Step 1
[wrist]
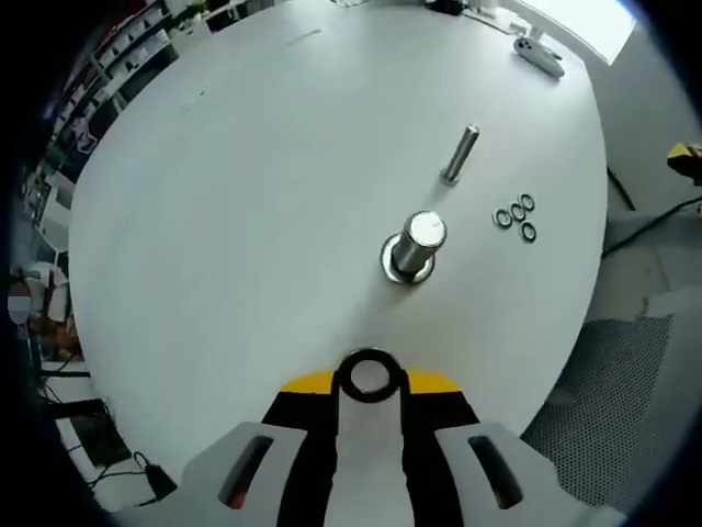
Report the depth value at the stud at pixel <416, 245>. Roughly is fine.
roughly 10 centimetres

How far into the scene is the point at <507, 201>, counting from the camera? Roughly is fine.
roughly 18 centimetres

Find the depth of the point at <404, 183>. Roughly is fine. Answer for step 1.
roughly 18 centimetres

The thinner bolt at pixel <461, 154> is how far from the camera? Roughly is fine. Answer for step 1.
roughly 14 centimetres

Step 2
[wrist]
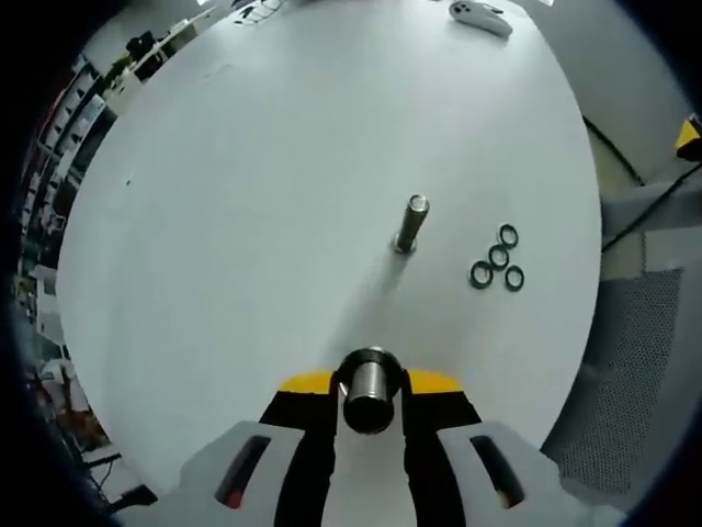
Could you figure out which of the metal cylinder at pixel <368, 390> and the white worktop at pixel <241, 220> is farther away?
the white worktop

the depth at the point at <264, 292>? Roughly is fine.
roughly 15 centimetres

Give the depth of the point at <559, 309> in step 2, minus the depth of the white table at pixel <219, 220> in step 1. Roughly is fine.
-3 centimetres

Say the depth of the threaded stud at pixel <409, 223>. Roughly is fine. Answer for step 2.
roughly 11 centimetres

